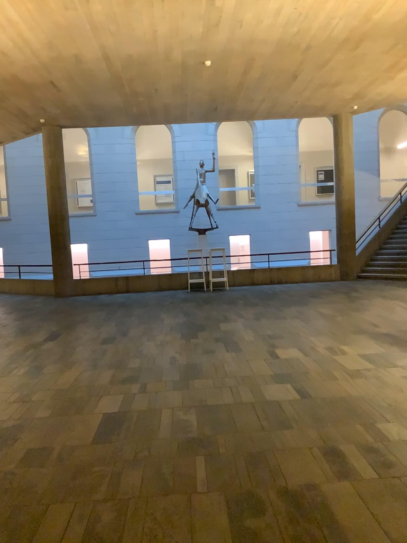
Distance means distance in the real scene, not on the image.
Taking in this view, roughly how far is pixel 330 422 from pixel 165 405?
1442 millimetres

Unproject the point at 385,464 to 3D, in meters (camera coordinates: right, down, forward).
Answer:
(1.18, 1.29, 2.91)

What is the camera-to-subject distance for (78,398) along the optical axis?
170 inches

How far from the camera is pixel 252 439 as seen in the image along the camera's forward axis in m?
3.33

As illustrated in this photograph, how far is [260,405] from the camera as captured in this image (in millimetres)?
3971

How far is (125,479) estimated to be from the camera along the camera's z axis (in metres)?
2.87

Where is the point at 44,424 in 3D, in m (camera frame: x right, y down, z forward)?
(-1.32, 1.33, 3.77)

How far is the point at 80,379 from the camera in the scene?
4.88m

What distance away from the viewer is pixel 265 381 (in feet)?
15.0

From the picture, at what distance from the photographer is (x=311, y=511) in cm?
246

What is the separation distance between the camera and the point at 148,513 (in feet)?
8.27

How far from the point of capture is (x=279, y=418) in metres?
3.69

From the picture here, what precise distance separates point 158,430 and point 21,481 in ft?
3.47

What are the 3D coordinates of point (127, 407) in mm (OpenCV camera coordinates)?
(-678, 1274, 4051)
